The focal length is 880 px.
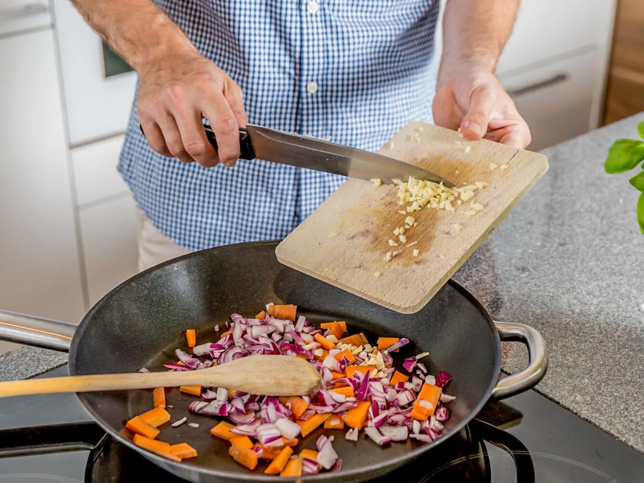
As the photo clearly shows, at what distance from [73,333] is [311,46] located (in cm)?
56

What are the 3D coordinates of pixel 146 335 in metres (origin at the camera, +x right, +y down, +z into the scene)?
(-0.15, 0.08, 0.77)

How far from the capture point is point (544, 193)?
1084 mm

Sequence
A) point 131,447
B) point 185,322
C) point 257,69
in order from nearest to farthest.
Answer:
1. point 131,447
2. point 185,322
3. point 257,69

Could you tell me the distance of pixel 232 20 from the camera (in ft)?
3.65

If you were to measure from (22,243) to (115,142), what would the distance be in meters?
0.28

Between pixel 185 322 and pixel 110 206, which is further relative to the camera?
pixel 110 206

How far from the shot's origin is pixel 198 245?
3.97ft

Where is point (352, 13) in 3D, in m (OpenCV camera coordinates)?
(0.04, -0.30, 1.14)

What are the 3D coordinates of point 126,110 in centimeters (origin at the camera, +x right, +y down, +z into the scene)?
(-40, -27, 180)

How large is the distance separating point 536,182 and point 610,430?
289 mm

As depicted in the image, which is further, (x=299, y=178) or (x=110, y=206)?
(x=110, y=206)

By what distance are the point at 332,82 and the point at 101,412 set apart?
64 centimetres

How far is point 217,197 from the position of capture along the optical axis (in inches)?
46.7

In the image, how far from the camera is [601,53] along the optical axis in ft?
8.81

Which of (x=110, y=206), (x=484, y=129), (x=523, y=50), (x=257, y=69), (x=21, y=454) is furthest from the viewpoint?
(x=523, y=50)

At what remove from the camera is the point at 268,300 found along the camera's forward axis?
84 centimetres

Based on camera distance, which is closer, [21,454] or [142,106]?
[21,454]

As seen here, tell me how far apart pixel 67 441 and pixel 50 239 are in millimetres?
1200

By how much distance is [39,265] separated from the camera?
1.82 metres

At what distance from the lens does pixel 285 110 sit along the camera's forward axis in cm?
116

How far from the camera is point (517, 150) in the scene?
931 millimetres
